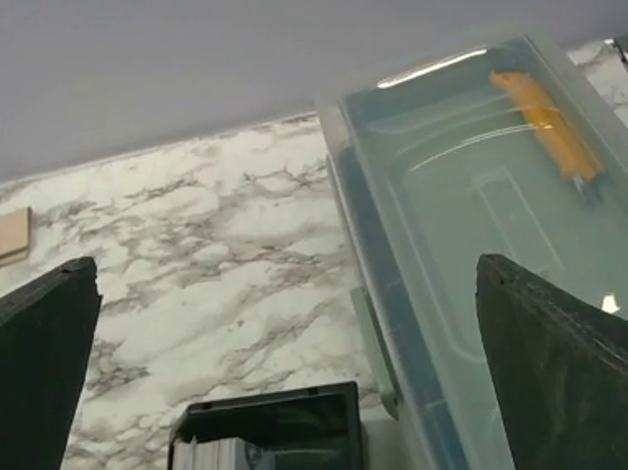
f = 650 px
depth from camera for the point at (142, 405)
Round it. It's 64 centimeters away.
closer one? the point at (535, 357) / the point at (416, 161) The point at (535, 357) is in front.
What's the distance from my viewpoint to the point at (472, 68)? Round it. I'd estimate 53 centimeters.
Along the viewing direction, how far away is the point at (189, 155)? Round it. The point at (189, 155) sits about 84 centimeters away.
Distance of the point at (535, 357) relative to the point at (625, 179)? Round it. Estimated: 35 centimeters.
